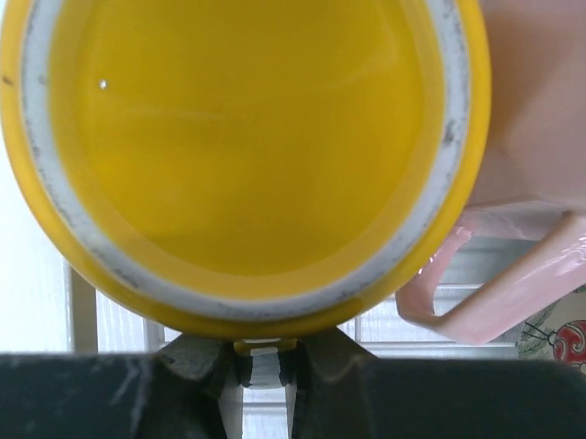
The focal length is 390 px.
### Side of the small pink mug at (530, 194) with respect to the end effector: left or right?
right

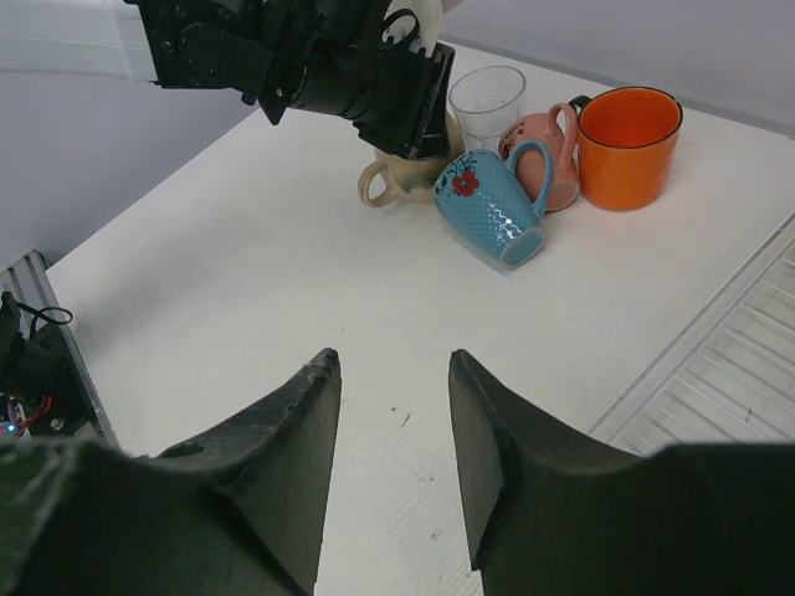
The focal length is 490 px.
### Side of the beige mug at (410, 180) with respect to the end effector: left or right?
right

